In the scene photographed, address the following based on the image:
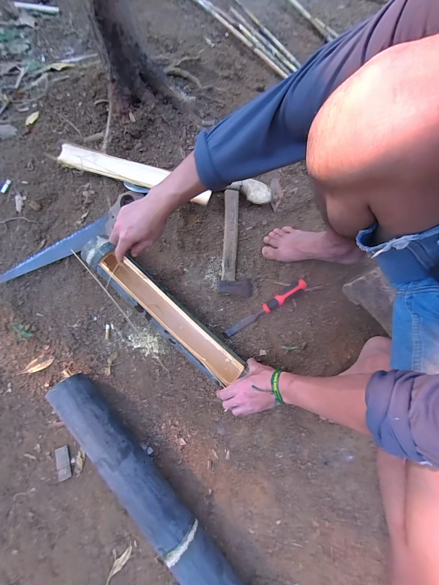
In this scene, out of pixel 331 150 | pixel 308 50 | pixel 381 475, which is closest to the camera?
pixel 331 150

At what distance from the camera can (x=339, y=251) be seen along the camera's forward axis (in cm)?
51.7

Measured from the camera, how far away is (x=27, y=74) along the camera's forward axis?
0.772m

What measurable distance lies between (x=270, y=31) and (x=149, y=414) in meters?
1.321

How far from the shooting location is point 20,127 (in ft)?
2.269

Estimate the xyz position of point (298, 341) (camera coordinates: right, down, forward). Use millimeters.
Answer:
(198, 121, 605)

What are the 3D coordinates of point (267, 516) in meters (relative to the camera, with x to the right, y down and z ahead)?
(0.106, 0.490, 0.530)

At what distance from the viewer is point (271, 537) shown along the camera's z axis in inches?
20.49

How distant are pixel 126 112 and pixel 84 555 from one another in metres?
0.991

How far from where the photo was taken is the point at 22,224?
0.630 m

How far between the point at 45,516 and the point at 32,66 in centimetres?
125.5

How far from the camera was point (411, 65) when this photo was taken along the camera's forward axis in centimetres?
16.1

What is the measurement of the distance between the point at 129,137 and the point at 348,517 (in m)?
1.024

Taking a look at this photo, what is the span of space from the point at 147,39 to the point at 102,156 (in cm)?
56.1

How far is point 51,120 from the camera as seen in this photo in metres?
0.678

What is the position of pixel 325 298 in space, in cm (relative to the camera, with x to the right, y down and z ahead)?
(27.8, 1.5, 63.7)

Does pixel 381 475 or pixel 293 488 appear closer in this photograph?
pixel 381 475

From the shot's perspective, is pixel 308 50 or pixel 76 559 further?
pixel 308 50

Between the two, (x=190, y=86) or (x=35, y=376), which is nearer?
(x=35, y=376)

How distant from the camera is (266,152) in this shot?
0.352 m

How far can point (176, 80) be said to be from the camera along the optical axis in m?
0.679

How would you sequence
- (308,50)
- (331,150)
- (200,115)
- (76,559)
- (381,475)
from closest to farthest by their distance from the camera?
(331,150) → (381,475) → (76,559) → (200,115) → (308,50)

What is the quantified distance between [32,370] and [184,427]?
383mm
